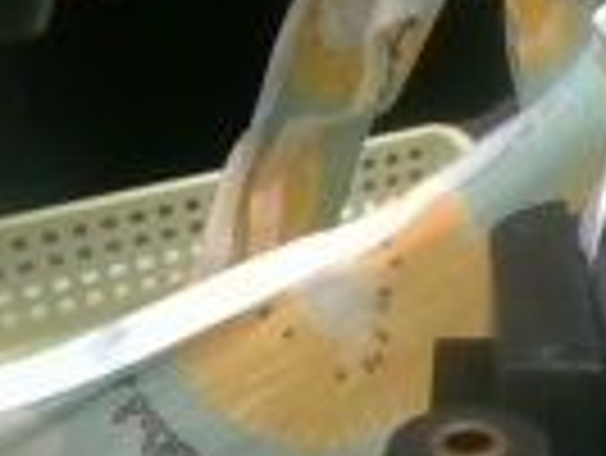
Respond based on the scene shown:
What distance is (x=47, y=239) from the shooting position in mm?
553

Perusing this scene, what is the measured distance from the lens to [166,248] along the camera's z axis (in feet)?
1.905

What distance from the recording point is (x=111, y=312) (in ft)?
1.941

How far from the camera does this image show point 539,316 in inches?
3.39

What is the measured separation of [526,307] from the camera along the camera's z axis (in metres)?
0.088

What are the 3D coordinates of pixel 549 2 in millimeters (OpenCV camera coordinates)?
(39, -36, 152)

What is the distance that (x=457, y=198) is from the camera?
14.7 centimetres

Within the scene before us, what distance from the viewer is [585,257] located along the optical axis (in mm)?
101

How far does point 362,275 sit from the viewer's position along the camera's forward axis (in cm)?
15.1

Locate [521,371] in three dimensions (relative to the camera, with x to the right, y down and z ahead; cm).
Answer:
(1.7, 1.1, 7.7)

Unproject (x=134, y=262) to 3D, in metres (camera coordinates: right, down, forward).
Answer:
(-0.090, 0.019, 0.579)

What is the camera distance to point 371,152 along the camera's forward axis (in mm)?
584
